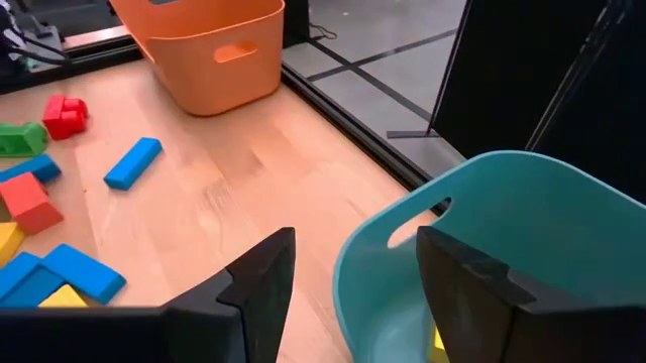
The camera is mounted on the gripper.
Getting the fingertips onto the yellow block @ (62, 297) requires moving 23 cm to the left, 13 cm down and 12 cm forward.
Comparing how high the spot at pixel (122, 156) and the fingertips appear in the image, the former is higher.
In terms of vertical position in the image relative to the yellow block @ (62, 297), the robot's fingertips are further up.
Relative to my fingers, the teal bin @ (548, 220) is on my right.
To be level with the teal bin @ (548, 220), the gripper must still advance 11 cm.
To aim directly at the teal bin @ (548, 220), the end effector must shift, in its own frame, down.
